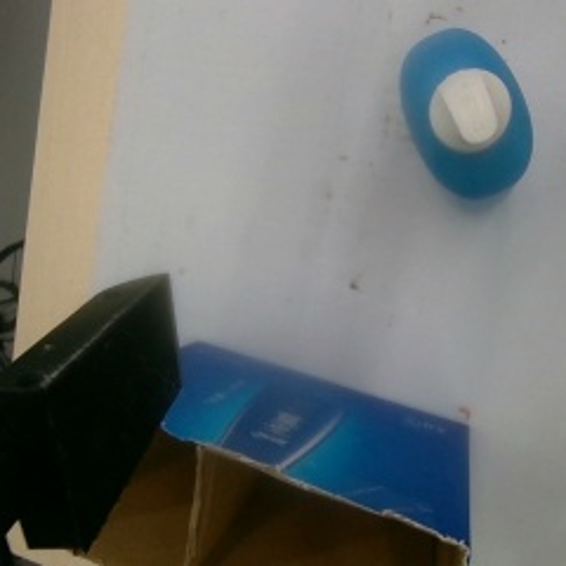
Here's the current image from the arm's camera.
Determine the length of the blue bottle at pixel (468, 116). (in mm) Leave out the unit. 78
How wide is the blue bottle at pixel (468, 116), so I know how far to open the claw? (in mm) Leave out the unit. 49
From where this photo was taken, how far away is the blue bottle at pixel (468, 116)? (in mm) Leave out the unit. 200
